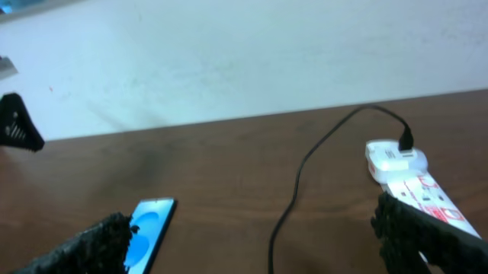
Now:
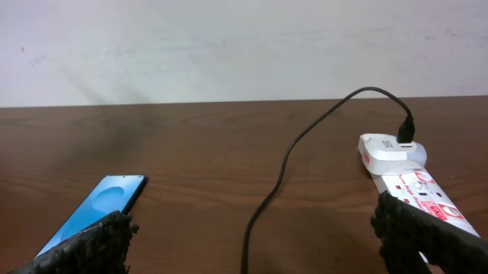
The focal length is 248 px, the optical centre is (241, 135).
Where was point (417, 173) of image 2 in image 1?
[420, 178]
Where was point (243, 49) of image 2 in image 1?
[249, 69]
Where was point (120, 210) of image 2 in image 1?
[156, 233]
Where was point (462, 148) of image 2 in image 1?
[465, 147]
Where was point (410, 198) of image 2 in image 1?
[415, 204]
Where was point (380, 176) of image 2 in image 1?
[386, 184]
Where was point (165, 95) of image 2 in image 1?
[180, 117]
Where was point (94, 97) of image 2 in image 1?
[117, 124]
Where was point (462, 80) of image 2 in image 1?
[463, 76]
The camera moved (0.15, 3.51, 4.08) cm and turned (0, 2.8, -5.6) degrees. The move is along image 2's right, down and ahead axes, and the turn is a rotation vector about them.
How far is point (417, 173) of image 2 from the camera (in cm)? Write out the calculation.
Match in image 1: (420, 178)
Lens distortion: small
With the camera's turn undone = (420, 178) rotated by (0, -2.8, 5.6) degrees = (397, 193)
Disparity in x = 397 − 417 = -20 px
Pixels from centre = 397 − 241 = 156 px
Depth = (focal length × move right − pixels from centre × move ahead) / disparity = (248 × 0.15 − 156 × 4.08) / (-20) = (37.2 − 636.48) / (-20) = -599.28 / (-20) = 30.0 cm
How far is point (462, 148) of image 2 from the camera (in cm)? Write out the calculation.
Match in image 1: (465, 147)
Lens distortion: small
With the camera's turn undone = (465, 147) rotated by (0, -2.8, 5.6) degrees = (442, 167)
Disparity in x = 442 − 462 = -20 px
Pixels from centre = 442 − 241 = 201 px
Depth = (focal length × move right − pixels from centre × move ahead) / disparity = (248 × 0.15 − 201 × 4.08) / (-20) = (37.2 − 820.08) / (-20) = -782.88 / (-20) = 39.1 cm
